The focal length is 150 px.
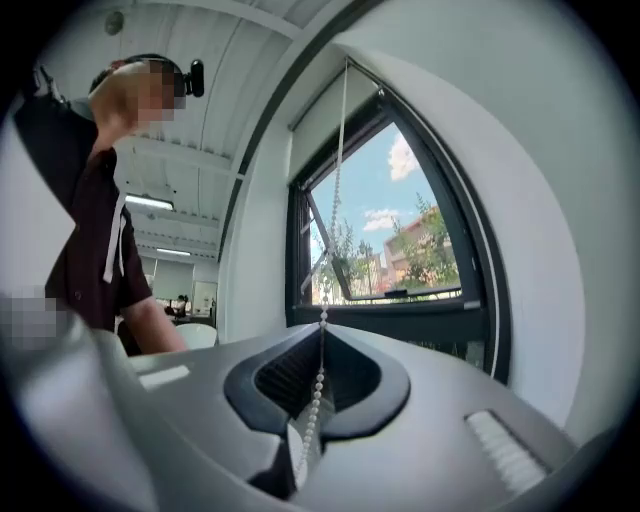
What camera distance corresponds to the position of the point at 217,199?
225.2 cm

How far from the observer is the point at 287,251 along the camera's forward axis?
0.779 meters

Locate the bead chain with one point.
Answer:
[336,200]

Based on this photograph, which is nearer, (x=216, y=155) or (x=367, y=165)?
(x=367, y=165)

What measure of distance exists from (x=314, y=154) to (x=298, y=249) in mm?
518

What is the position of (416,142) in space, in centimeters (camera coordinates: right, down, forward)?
(26.4, -32.0, 33.9)

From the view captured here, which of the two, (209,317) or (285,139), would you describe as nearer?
(285,139)

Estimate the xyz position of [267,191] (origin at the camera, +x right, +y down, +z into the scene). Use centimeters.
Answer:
(-32.8, -35.6, 80.1)

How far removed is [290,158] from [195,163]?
140.7 cm

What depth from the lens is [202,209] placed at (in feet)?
8.042

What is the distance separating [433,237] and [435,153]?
0.322 metres

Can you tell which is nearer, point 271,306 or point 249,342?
point 249,342

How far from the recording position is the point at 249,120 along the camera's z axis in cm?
102.3

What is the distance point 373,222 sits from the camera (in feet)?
2.195

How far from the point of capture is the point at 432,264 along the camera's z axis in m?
0.511

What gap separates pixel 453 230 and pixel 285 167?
3.306 ft

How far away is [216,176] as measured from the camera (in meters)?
1.782

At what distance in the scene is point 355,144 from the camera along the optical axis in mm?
619
